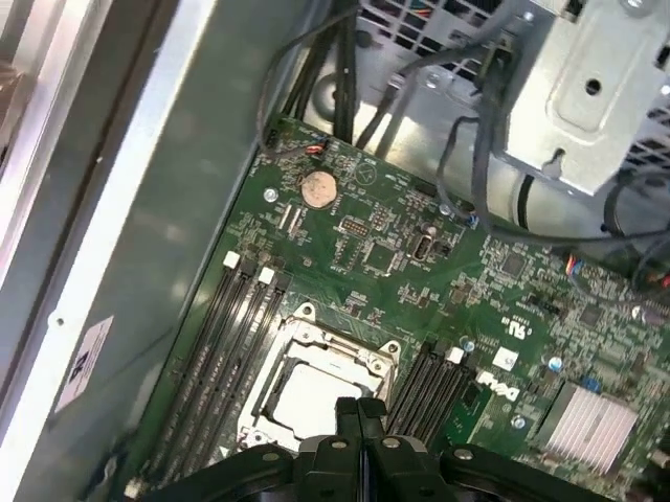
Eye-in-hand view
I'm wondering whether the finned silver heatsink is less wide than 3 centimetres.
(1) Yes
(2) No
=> 2
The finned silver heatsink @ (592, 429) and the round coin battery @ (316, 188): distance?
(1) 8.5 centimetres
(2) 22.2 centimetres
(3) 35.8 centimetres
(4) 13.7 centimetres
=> 2
